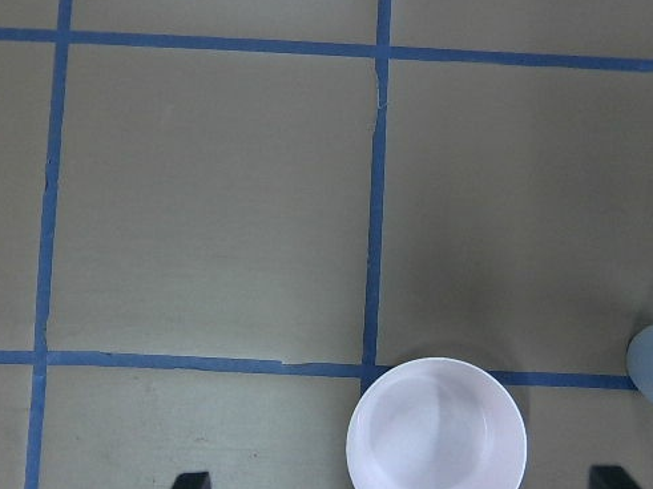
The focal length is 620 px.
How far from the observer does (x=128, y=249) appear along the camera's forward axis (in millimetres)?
457

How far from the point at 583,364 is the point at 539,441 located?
0.065 m

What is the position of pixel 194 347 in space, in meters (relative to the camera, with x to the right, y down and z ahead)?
(-0.096, 0.075, 0.451)

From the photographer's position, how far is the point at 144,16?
0.468 meters

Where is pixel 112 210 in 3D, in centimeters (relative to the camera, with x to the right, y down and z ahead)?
(-15.7, -2.5, 45.9)

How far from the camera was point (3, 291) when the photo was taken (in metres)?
0.457

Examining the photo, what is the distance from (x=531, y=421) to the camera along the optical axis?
442 mm

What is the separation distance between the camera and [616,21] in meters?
0.459

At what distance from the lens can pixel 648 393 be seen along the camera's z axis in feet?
1.352

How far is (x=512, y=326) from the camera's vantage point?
44.7 cm

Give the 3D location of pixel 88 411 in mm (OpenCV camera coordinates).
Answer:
(-172, 121, 450)

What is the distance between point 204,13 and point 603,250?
1.129 feet

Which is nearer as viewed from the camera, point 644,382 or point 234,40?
point 644,382

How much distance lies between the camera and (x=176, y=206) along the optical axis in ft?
1.505

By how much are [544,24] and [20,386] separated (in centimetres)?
46.9

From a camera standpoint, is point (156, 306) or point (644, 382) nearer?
point (644, 382)

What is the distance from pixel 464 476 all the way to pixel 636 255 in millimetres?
205

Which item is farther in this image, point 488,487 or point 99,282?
point 99,282

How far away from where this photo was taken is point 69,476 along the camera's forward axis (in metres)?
0.447

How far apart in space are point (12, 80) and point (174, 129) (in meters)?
0.126

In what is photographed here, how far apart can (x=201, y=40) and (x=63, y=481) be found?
1.108ft
